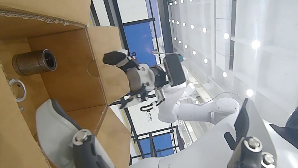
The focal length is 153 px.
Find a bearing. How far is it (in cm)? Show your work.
Location: (33, 62)
Opposite edges: (31, 51), (36, 74)
Size in the image = sqrt((36 - 31)**2 + (74 - 51)**2) = 24 px
Physical size ~ 5.0 cm
Distance = focal length * physical size / size in the image = 153 * 5.0 / 24 = 31.9 cm
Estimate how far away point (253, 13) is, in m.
4.893
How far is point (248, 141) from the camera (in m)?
0.081
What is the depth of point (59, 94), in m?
0.440
